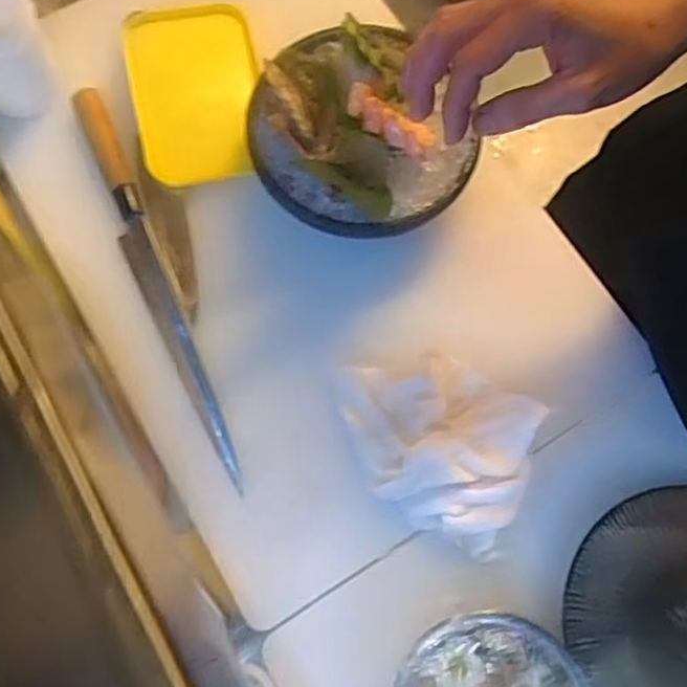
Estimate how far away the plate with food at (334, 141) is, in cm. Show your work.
Edge pixels: (293, 42), (416, 227)
Actual span ≈ 18.1 cm
Apparent span = √((416 - 293)² + (227 - 42)²) = 222 px
Focal length ≈ 730 px
Distance from the camera = focal length · actual span / apparent span = 730 · 18.1 / 222 = 59.5 cm
